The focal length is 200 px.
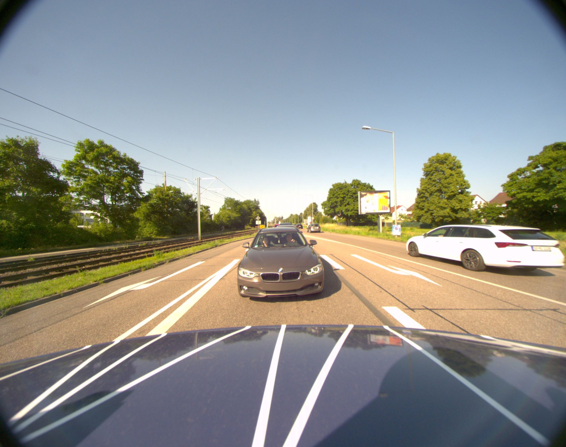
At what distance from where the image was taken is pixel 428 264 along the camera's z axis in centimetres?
786

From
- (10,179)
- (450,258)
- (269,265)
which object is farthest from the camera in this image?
(10,179)

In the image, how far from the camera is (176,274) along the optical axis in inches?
291

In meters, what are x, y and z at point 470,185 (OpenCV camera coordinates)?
(34.13, -7.38, 36.44)

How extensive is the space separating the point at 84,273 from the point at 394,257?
13.5 metres

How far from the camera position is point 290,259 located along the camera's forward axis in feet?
14.1

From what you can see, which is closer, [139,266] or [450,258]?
[450,258]

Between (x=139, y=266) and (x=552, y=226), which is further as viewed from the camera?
(x=552, y=226)

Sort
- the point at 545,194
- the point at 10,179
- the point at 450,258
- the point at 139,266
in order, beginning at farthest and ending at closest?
the point at 545,194 > the point at 10,179 > the point at 139,266 > the point at 450,258

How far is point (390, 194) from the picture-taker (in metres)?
24.1

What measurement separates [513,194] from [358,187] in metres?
34.9

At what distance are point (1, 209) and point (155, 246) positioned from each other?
11.4 meters

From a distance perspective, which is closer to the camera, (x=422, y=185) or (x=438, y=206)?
(x=438, y=206)

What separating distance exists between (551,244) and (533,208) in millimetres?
36427

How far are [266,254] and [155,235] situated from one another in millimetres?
31958

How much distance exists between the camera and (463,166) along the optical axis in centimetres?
3776

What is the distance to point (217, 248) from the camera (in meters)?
15.1

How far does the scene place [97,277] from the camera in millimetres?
6861

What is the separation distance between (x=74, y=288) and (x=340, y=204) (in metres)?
64.0

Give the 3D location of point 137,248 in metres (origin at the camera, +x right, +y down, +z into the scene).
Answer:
(-12.57, 1.92, 17.09)

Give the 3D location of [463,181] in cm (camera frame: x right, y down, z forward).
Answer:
(3191, -778, 3535)

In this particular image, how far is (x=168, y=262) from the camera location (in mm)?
9403

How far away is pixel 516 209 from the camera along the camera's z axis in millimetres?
32357
